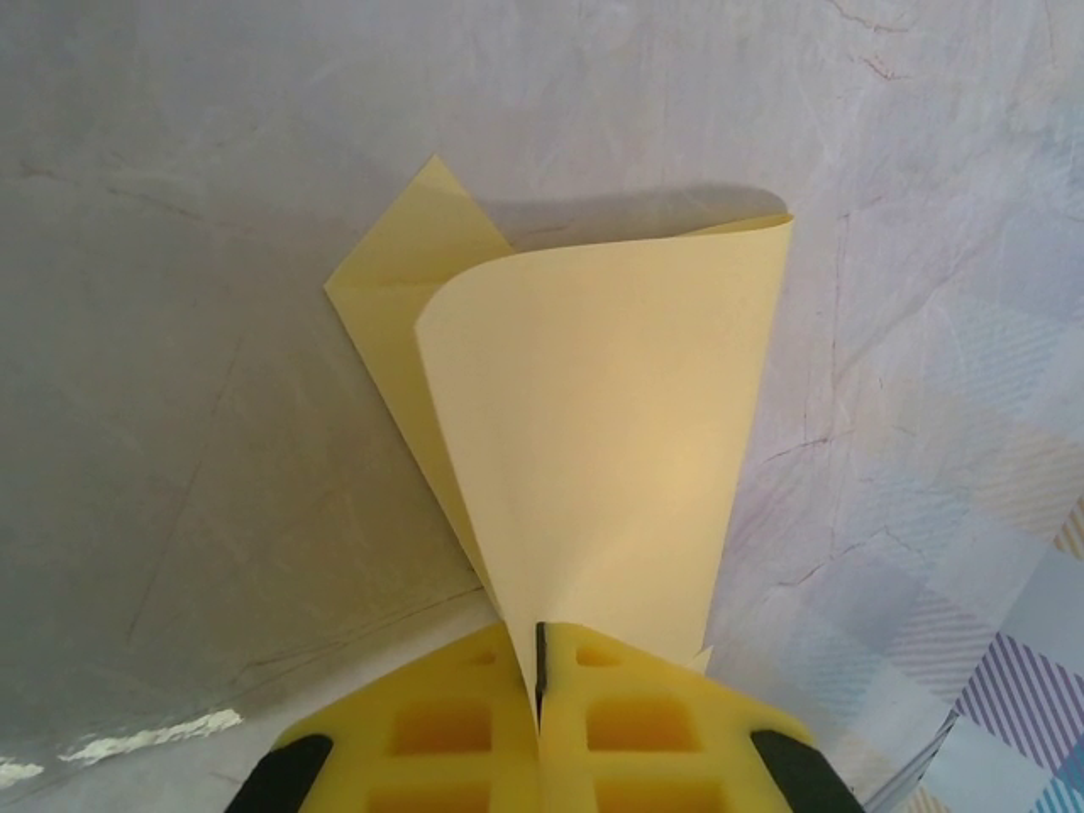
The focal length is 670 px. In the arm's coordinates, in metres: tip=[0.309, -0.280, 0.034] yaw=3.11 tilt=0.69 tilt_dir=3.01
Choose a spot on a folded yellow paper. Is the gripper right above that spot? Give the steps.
Folded yellow paper: pixel (595, 459)
Going straight down, the gripper lands at: (483, 607)
Error right in the picture ≈ 0.022 m
Error up in the picture ≈ 0.019 m
Picture right, in the arm's axes = (cos(yaw), sin(yaw)) = (cos(3.11), sin(3.11)) = (-1.000, 0.032)
Picture up, in the arm's axes = (-sin(yaw), cos(yaw)) = (-0.032, -1.000)
Move = error right × picture right + error up × picture up = 0.022 × (-1.000, 0.032) + 0.019 × (-0.032, -1.000) = (-0.023, -0.018) m
New position = tip + move = (0.309, -0.280) + (-0.023, -0.018) = (0.286, -0.298) m
Distance to move = √((-0.023)² + (-0.018)²) = 0.029 m
Lined up (within 0.02 m)? 0.029 ≥ 0.02, so no
